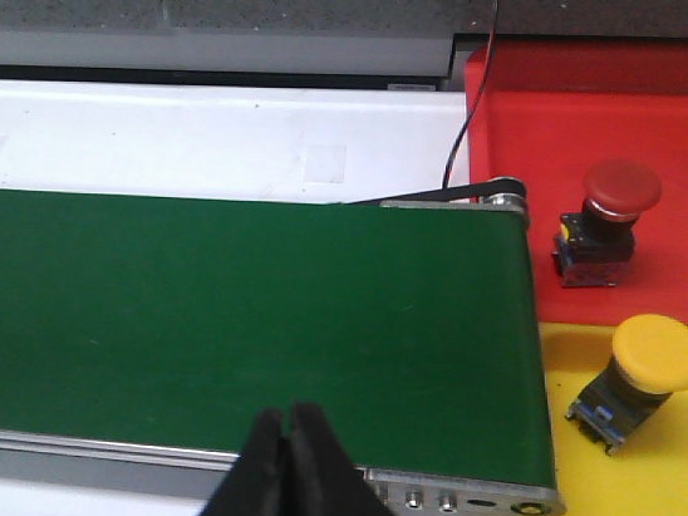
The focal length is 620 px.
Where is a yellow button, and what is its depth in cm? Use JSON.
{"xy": [650, 342], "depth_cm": 27.4}
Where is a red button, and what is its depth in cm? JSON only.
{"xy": [619, 185], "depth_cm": 32.9}
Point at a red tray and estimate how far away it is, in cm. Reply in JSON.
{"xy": [566, 106], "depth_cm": 47.9}
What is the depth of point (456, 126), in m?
0.481
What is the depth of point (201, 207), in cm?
35.5
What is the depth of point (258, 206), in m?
0.352
